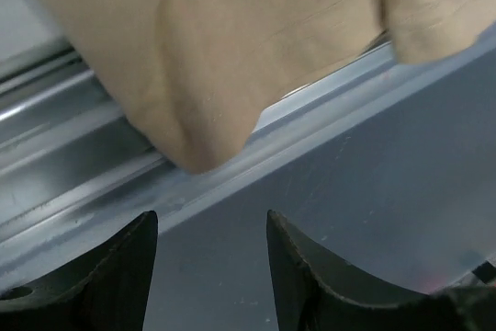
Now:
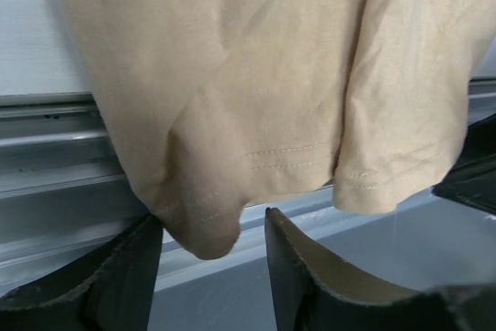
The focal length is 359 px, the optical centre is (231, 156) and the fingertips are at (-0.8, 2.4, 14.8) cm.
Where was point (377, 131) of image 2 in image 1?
out of view
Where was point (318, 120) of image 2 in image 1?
out of view
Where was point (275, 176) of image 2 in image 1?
[308, 51]
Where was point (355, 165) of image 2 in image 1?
[406, 4]
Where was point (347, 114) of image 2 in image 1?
out of view
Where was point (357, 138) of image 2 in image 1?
out of view
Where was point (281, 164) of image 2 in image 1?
[311, 34]
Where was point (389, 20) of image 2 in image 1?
out of view
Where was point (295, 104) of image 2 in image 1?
out of view
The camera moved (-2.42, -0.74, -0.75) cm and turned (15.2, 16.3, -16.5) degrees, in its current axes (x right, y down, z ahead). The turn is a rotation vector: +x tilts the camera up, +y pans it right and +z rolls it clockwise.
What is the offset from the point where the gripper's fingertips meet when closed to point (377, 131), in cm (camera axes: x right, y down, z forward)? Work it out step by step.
In image 1: out of view, so can't triangulate
Estimated depth ≈ 15.6 cm
Right of the camera = (x - centre x) · depth / focal length = (377 - 231) · 15.6 / 359 = 6.3 cm
Down from the camera = (y - centre y) · depth / focal length = (131 - 156) · 15.6 / 359 = -1.1 cm
Offset = (right, down, depth) - fingertips = (6.3, -1.1, 15.6) - (-0.8, 2.4, 14.8) = (7.1, -3.5, 0.8) cm
Between the fingers? no
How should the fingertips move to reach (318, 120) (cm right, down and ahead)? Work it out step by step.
In image 1: out of view, so can't triangulate
Estimated depth ≈ 15.5 cm
Right of the camera = (x - centre x) · depth / focal length = (318 - 231) · 15.5 / 359 = 3.8 cm
Down from the camera = (y - centre y) · depth / focal length = (120 - 156) · 15.5 / 359 = -1.6 cm
Offset = (right, down, depth) - fingertips = (3.8, -1.6, 15.5) - (-0.8, 2.4, 14.8) = (4.6, -4.0, 0.7) cm
Between the fingers? no
